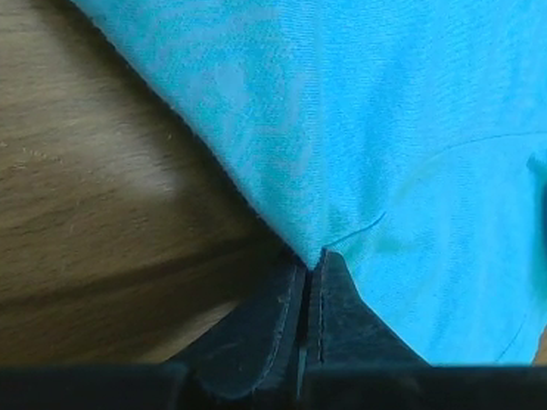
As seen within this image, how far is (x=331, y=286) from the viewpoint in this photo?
111 mm

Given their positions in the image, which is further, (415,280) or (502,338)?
(502,338)

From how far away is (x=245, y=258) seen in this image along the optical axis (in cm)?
15.2

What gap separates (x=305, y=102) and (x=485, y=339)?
0.490 feet

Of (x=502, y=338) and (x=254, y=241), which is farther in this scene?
(x=502, y=338)

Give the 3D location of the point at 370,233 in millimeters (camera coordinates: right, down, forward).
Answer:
(29, 9, 170)

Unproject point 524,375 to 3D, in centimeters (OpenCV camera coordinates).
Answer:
(1.5, 1.0, 3.2)

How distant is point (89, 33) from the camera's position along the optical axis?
116 millimetres

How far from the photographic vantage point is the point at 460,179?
0.196 meters

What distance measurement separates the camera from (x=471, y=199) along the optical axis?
0.202 m

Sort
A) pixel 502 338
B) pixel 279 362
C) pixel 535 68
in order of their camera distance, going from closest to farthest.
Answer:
pixel 279 362 < pixel 535 68 < pixel 502 338

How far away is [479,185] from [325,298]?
0.400 feet

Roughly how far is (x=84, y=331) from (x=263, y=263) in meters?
0.048

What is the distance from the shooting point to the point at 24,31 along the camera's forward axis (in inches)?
4.31

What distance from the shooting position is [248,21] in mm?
125

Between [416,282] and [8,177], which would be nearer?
[8,177]

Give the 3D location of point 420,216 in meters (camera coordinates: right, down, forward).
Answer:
(0.048, 0.004, 0.185)

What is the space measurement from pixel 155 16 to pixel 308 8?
0.041 meters

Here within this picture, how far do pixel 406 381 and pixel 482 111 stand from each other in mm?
182

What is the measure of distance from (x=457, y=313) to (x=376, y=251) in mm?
61

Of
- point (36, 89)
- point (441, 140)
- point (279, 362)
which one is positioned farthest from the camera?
point (441, 140)

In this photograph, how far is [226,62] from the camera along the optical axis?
12.5 cm

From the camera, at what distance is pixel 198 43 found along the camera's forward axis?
0.120 meters
